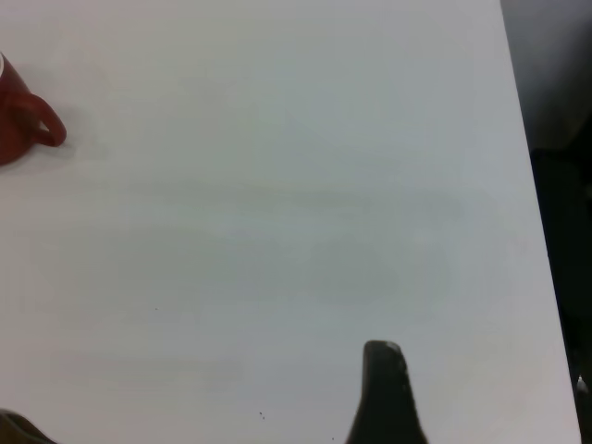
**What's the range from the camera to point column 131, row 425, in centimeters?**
44.0 centimeters

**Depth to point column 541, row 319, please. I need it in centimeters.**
49.6 centimeters

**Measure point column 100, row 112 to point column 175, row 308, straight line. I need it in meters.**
0.235 meters

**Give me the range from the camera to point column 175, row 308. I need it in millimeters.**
487 millimeters

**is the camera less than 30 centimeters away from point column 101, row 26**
Nope

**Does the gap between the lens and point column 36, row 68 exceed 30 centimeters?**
Yep

